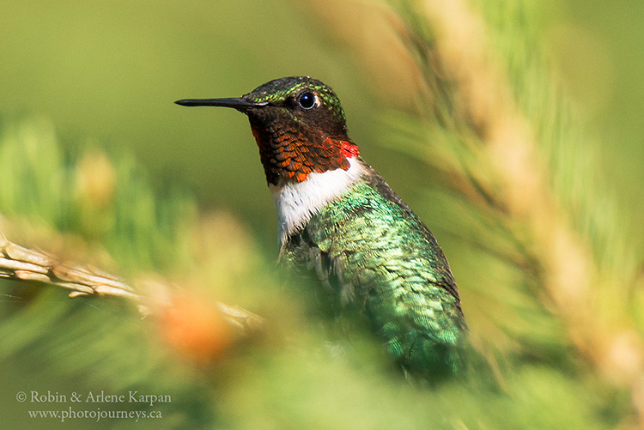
Comparing the point at (21, 234) and the hummingbird seen at (353, 226), the more distant object is the hummingbird seen at (353, 226).
The point at (22, 261) lies at roughly 4.0 inches from the camera.
The point at (558, 345) sits 4.2 inches from the camera.
